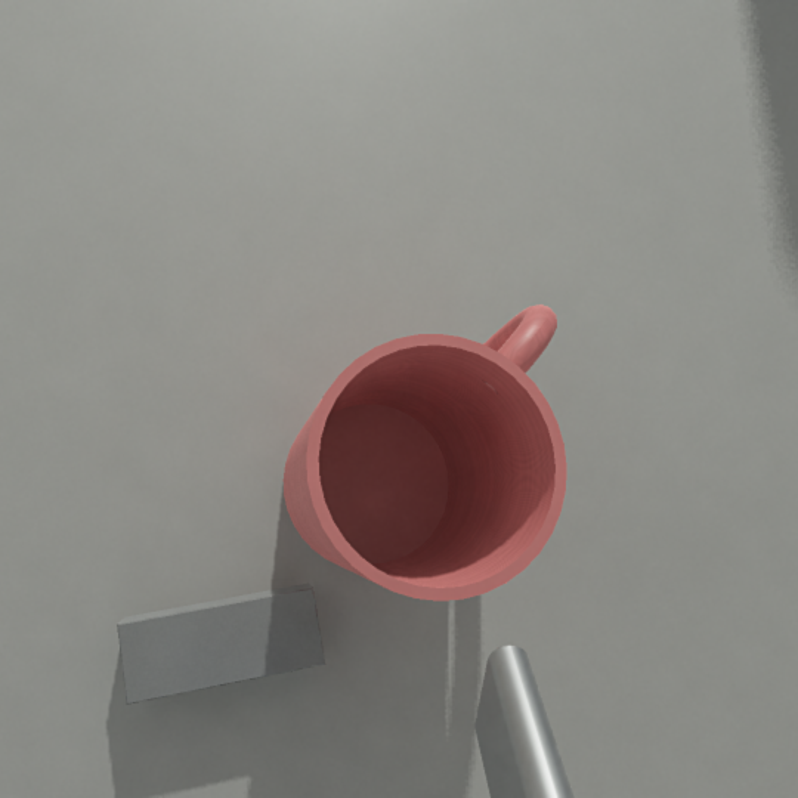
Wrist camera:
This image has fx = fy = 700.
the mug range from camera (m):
0.268
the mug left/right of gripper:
right
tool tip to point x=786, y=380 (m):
0.285
